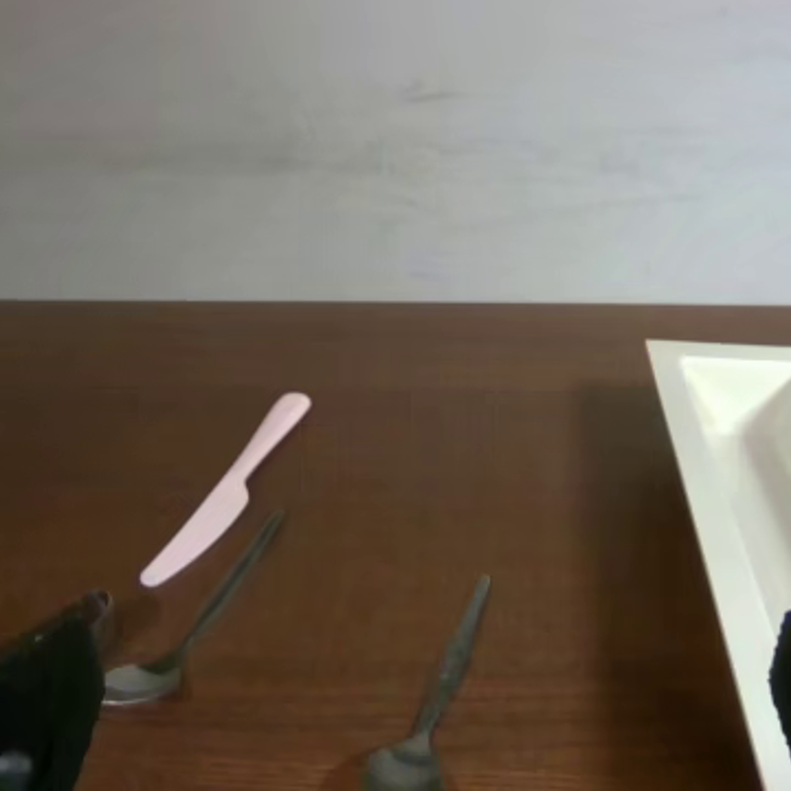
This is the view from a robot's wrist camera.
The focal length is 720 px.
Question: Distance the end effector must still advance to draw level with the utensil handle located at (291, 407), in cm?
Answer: 33.8 cm

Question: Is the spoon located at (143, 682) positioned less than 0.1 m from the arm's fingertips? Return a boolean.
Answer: false

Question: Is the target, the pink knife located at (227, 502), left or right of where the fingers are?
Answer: left

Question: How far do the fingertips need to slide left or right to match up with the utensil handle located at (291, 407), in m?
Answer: 0.098 m to the left

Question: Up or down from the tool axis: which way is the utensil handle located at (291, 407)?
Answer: down

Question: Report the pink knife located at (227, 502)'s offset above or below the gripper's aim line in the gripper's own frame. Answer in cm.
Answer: 14.6 cm down

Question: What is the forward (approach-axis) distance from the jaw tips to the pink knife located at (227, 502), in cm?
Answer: 24.7 cm

